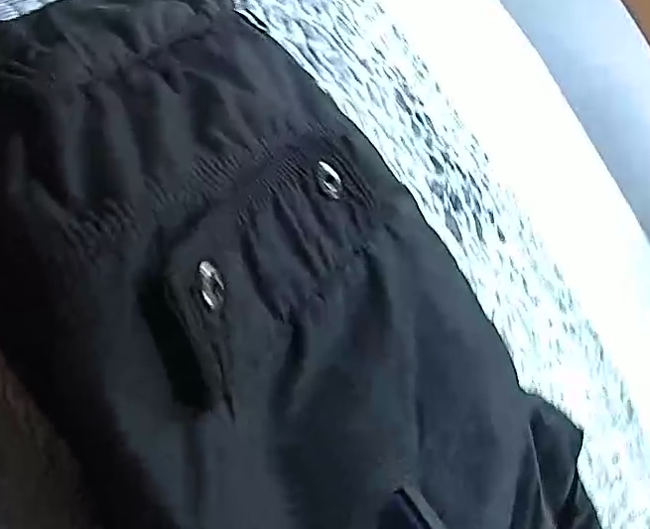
<question>Give me the range from the camera to the spot at pixel (454,494). I need it in mm.</question>
<answer>235</answer>
<question>Please compute the straight-line distance between the spot at pixel (105,344) and the spot at pixel (86,26). I need it in mm.</question>
<answer>109</answer>
<question>When you look at this picture and think about how far things are from the camera, which would you say is nearer, the spot at pixel (437,185) or the spot at pixel (86,26)?</question>
<answer>spot at pixel (86,26)</answer>
<question>The spot at pixel (105,344) and the spot at pixel (299,303): which of them is farther from the lens?</question>
<answer>spot at pixel (299,303)</answer>
